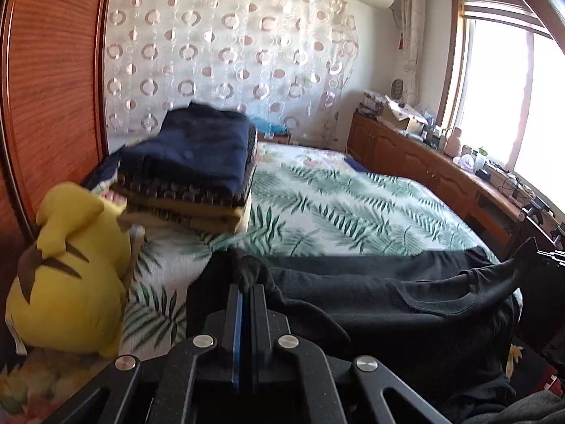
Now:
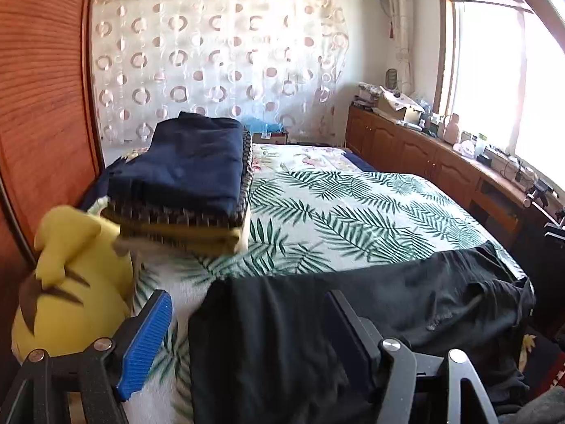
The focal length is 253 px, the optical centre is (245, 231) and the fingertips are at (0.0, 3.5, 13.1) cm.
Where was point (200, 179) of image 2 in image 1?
[207, 161]
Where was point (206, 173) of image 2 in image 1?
[213, 156]
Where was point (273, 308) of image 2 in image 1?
[269, 282]
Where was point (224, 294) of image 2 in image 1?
[225, 264]
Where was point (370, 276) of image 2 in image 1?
[362, 263]
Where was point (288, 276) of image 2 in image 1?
[284, 257]
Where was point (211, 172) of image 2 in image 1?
[217, 156]
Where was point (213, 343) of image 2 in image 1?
[210, 312]
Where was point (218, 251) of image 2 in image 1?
[220, 229]
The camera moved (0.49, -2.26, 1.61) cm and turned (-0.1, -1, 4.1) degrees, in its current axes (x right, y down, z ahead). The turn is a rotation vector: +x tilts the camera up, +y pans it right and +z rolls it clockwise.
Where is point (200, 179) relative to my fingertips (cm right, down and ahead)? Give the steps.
In image 1: (207, 161)
Lens distortion: small
Corrected for the turn = (207, 161) rotated by (0.1, 1, -4.1) degrees = (207, 163)
Parallax in y = 163 - 179 = -16 px
Pixels from centre = 163 - 231 = -68 px
Depth = (focal length * move down - pixels from centre * move ahead) / parallax = (253 * (-2.26) - (-68) * 1.61) / (-16) = (-571.78 - (-109.48)) / (-16) = -462.3 / (-16) = 28.9 cm
Right of the camera = (x - centre x) * depth / focal length = (200 - 245) * 28.9 / 253 = -5.1 cm
Down from the camera = (y - centre y) * depth / focal length = (179 - 231) * 28.9 / 253 = -5.9 cm
From the fingertips = (right, down, depth) - fingertips = (-5.1, -5.9, 28.9) - (0.0, 3.5, 13.1) = (-5.1, -9.4, 15.8) cm
Would closing now pinch that exact spot? no
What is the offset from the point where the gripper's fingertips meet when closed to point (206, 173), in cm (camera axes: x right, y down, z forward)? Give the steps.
In image 1: (213, 156)
Lens distortion: small
Corrected for the turn = (213, 156) rotated by (0.1, 1, -4.1) degrees = (212, 158)
Parallax in y = 158 - 173 = -15 px
Pixels from centre = 158 - 231 = -73 px
Depth = (focal length * move down - pixels from centre * move ahead) / parallax = (253 * (-2.26) - (-73) * 1.61) / (-15) = (-571.78 - (-117.53)) / (-15) = -454.25 / (-15) = 30.3 cm
Right of the camera ~ -4.8 cm
Down from the camera ~ -7.1 cm
From the fingertips = (right, down, depth) - fingertips = (-4.8, -7.1, 30.3) - (0.0, 3.5, 13.1) = (-4.8, -10.6, 17.2) cm
Would closing now pinch that exact spot? no
